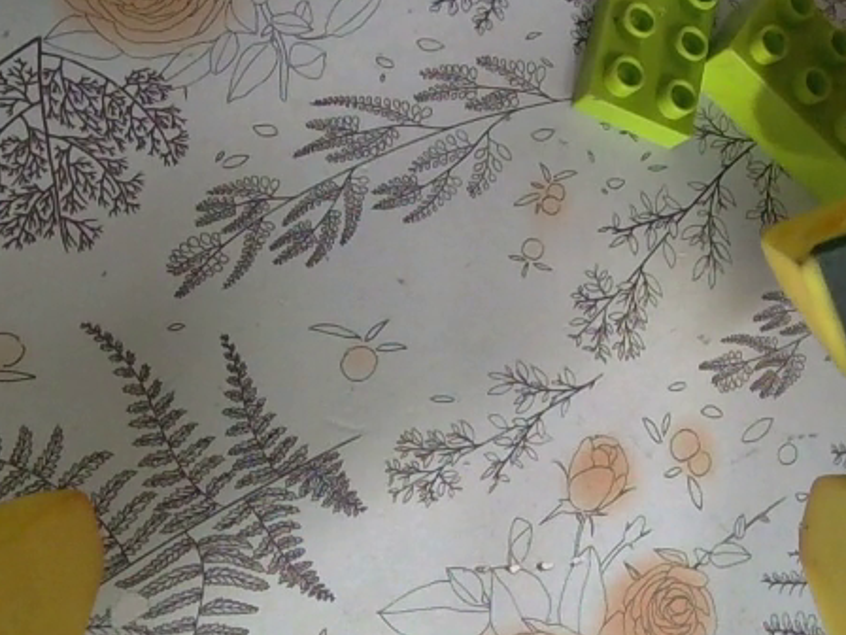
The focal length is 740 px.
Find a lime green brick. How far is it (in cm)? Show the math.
Location: (652, 23)
Edges: (597, 8), (709, 36)
Size in pixels = √((709 - 597)² + (36 - 8)²) = 115 px
True size ≈ 3.1 cm
Depth = focal length · true size / size in pixels = 740 · 3.1 / 115 = 19.9 cm
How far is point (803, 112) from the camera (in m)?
0.193
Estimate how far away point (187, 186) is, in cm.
16.4
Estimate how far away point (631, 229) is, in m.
0.195
